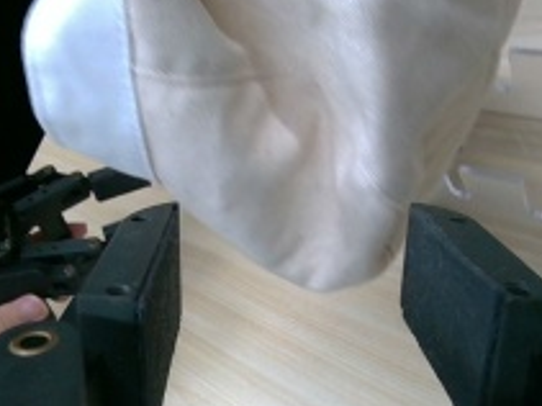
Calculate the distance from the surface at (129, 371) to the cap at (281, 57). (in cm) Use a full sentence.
The 3D distance between the surface at (129, 371) and the cap at (281, 57) comes to 10.6 cm.

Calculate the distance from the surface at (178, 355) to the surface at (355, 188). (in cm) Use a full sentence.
The 3D distance between the surface at (178, 355) and the surface at (355, 188) comes to 27.9 cm.

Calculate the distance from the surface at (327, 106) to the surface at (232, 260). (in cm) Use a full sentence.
The 3D distance between the surface at (327, 106) and the surface at (232, 260) comes to 26.0 cm.

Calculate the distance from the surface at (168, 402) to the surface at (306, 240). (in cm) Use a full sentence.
The 3D distance between the surface at (168, 402) and the surface at (306, 240) comes to 26.1 cm.

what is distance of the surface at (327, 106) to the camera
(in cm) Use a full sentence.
Judging by eye, the surface at (327, 106) is 16.1 cm from the camera.

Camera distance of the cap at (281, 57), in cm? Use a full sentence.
In camera coordinates, the cap at (281, 57) has a depth of 15.6 cm.

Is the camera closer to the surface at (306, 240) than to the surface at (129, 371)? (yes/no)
No

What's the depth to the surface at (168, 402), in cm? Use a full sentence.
The distance between the lens and the surface at (168, 402) is 39.2 cm.

